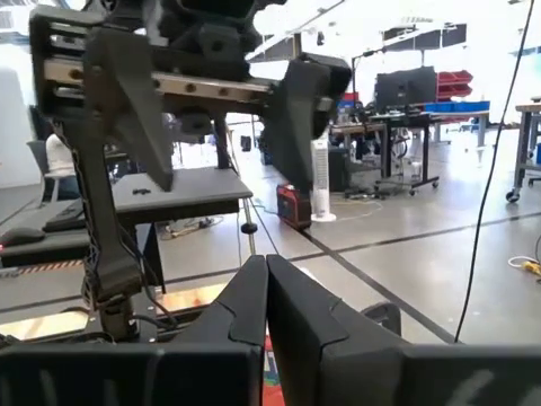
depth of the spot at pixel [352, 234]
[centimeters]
Depth: 335.0 centimeters.
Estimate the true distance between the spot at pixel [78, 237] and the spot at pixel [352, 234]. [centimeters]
About 270.4 centimeters apart.
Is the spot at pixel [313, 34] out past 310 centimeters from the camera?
yes
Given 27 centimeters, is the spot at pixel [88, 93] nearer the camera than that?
yes
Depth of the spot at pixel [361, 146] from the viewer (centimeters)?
Close to 486.2 centimeters.
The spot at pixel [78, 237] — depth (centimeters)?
96.1 centimeters, roughly.
